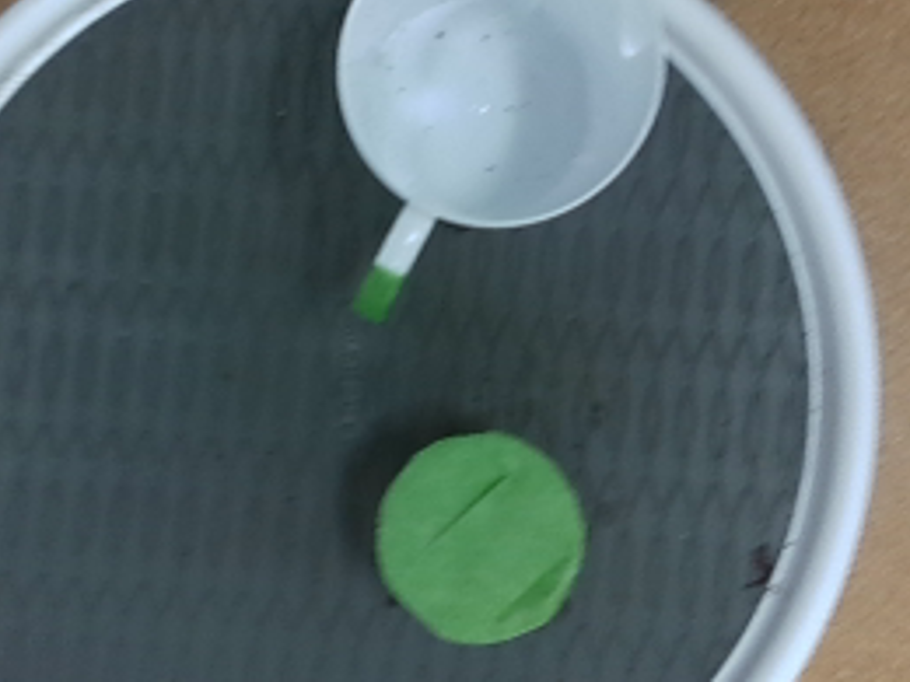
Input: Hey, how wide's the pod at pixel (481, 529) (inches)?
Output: Something like 2.0 in.
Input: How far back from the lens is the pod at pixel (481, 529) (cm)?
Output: Maybe 27.6 cm.
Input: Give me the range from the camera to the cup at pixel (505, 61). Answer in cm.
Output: Close to 30.8 cm.
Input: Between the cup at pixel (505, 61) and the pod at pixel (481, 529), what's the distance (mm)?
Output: I'd say 131 mm.
